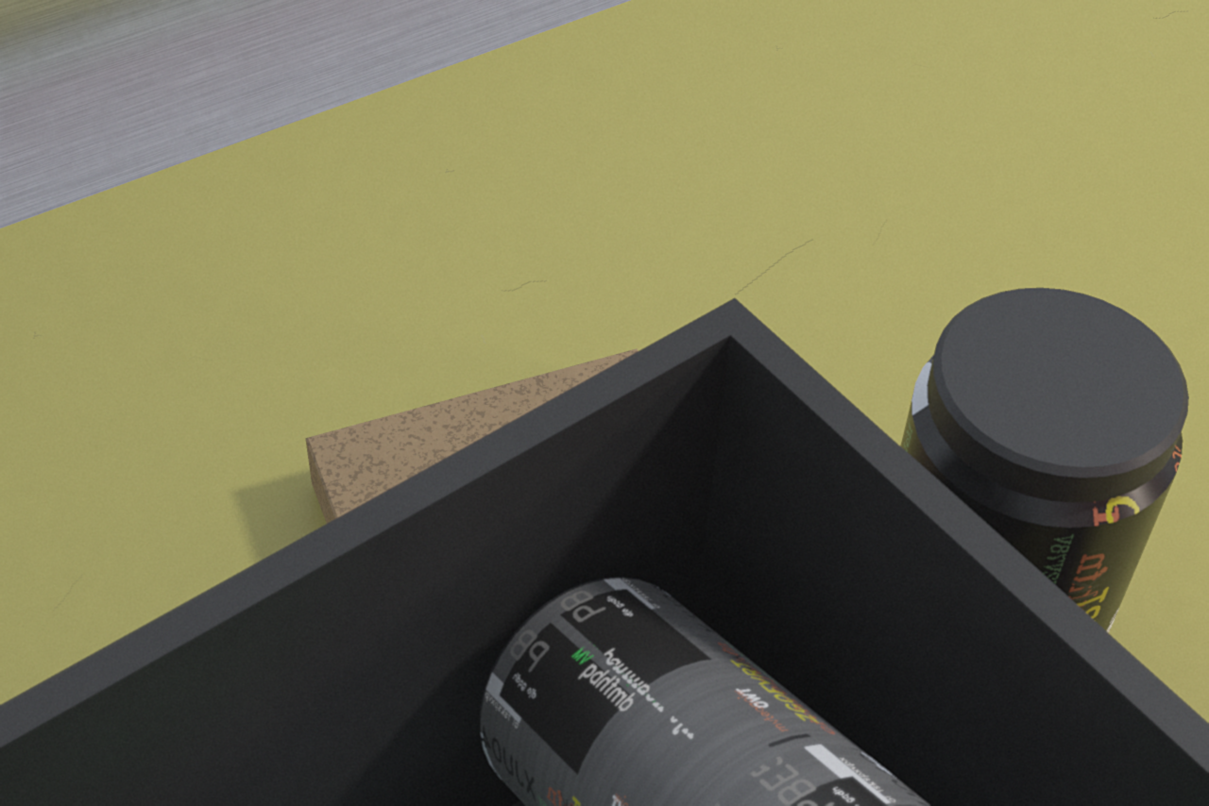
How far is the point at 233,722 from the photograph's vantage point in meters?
0.435

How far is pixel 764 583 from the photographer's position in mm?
515

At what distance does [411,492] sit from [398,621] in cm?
4.0

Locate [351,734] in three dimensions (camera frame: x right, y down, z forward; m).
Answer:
(-0.065, 0.085, 0.474)

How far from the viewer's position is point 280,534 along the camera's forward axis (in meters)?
0.632

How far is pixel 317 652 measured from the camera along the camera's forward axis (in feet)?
1.439

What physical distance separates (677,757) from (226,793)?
4.50 inches

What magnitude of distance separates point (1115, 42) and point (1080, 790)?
1.576 feet

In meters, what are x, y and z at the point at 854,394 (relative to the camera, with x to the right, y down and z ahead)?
(0.092, -0.003, 0.683)

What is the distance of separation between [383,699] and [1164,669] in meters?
0.276

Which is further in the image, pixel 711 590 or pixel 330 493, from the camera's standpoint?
pixel 330 493

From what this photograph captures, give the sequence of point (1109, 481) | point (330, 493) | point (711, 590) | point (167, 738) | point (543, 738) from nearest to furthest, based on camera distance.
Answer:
point (167, 738)
point (543, 738)
point (1109, 481)
point (711, 590)
point (330, 493)

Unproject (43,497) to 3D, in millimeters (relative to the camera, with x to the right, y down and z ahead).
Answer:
(-194, 33, 639)

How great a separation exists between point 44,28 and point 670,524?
390mm

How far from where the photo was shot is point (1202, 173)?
0.770 metres

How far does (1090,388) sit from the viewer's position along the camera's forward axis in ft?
1.682

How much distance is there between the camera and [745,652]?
545 millimetres

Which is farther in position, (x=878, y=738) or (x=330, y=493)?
(x=330, y=493)

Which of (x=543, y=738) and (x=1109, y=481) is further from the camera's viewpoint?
(x=1109, y=481)

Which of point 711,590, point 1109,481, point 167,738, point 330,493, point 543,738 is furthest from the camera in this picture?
point 330,493

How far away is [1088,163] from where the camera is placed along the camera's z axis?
2.530 ft

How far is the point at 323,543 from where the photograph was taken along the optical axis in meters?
0.421

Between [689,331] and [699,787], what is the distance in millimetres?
117
